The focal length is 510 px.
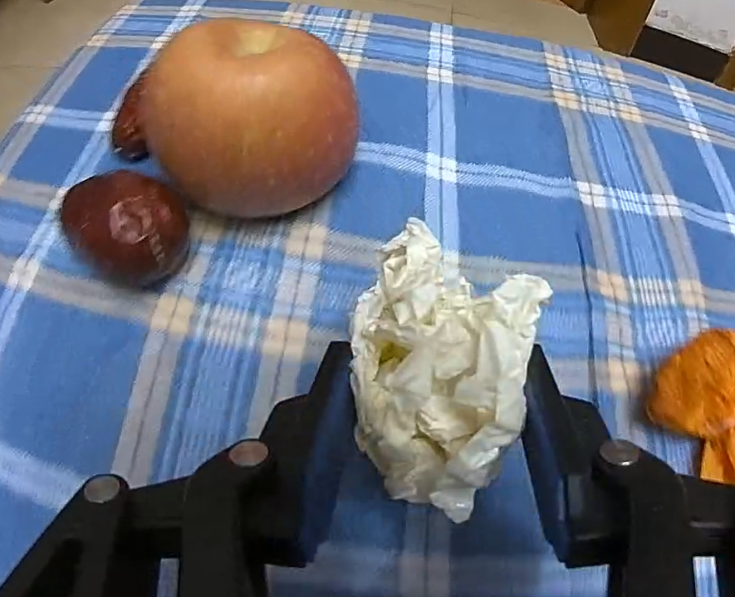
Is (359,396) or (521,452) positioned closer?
(359,396)

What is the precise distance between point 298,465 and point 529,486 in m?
0.088

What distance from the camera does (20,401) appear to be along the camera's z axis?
0.456 ft

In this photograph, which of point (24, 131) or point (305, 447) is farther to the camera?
point (24, 131)

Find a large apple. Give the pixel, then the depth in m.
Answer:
(252, 117), 0.139 m

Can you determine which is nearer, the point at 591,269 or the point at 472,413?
the point at 472,413

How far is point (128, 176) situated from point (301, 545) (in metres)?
0.132

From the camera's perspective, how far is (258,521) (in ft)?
0.232

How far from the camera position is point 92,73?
0.732 feet

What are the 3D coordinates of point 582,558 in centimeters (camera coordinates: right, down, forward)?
(3.0, 4.0, 6.5)

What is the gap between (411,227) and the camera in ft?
0.405

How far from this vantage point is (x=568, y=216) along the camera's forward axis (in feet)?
0.631

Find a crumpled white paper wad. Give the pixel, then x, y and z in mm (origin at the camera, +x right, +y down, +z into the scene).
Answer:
(441, 331), at (15, 7, 101)

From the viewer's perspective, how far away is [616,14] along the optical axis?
3.986ft

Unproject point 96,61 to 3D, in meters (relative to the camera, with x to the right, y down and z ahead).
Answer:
(-0.153, -0.120, 0.229)

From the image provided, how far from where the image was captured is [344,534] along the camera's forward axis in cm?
13.1

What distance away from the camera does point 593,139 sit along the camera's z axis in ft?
0.718

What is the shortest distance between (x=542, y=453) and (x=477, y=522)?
0.206ft

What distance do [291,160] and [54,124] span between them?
0.145 m
